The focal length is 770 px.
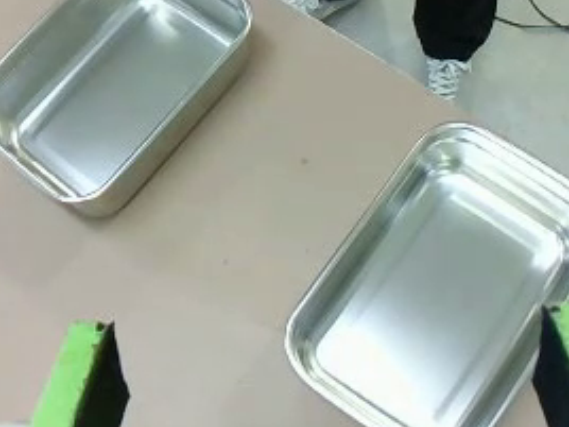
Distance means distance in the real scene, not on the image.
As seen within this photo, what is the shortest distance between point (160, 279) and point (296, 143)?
0.130 metres

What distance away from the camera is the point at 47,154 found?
1.738ft

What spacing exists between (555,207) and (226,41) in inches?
10.12

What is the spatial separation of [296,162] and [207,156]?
0.202 ft

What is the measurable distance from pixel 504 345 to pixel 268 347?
14.8cm

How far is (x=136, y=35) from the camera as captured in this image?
55.7 cm

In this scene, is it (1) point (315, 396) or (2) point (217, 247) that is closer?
(1) point (315, 396)

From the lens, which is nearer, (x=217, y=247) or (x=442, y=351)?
(x=442, y=351)

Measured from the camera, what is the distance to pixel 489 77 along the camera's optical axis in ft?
5.052

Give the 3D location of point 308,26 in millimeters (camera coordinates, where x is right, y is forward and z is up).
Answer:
(18, 548, 136)

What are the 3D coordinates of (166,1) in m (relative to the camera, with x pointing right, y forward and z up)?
(-0.089, 0.555, 0.158)

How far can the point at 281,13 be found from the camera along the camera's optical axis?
0.552 meters

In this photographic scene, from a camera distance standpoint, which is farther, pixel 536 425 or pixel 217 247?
pixel 217 247

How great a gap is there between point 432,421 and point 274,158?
20.2 centimetres

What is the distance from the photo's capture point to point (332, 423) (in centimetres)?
45.8

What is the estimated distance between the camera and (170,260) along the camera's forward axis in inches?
19.64

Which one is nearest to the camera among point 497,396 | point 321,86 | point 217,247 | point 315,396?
point 497,396

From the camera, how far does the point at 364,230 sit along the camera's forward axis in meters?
0.443

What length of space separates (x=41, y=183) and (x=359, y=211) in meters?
0.208

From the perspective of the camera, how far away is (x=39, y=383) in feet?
1.562

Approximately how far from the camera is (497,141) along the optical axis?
17.79 inches

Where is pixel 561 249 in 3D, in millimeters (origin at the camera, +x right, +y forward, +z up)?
(178, 472, -26)

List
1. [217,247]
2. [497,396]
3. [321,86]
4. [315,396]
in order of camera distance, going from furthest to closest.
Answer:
[321,86] > [217,247] > [315,396] > [497,396]
